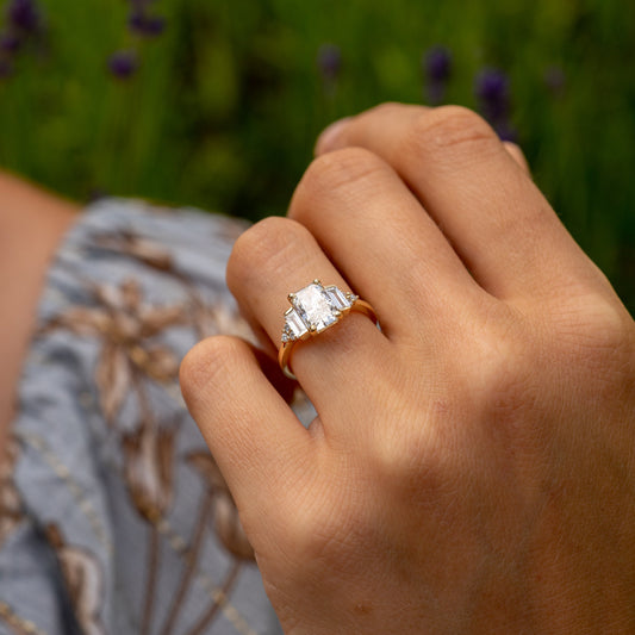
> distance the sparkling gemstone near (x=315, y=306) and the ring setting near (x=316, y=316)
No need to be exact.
3 millimeters
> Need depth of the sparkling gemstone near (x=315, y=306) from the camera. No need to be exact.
179 millimeters
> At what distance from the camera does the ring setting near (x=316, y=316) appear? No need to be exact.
176 millimeters
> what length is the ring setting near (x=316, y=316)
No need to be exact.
16 millimeters
